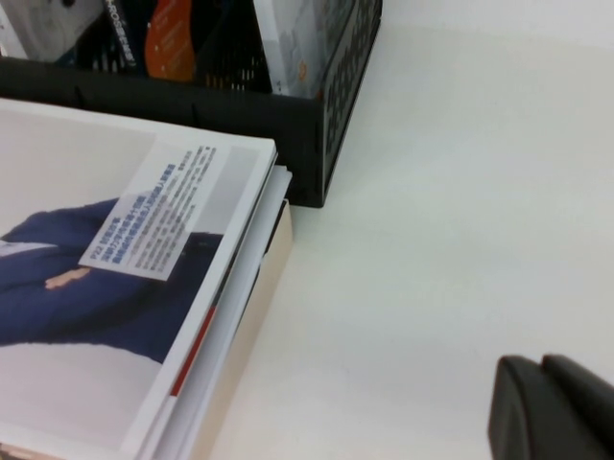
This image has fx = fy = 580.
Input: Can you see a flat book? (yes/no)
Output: Yes
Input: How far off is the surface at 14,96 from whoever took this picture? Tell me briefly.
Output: 40.4 cm, roughly.
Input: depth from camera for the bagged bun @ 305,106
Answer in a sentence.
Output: The camera can't see the bagged bun from here.
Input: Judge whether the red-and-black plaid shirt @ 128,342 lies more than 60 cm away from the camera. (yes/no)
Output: I can't tell, because I don't see any red-and-black plaid shirt.
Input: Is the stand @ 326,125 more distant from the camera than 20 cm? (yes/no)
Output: Yes
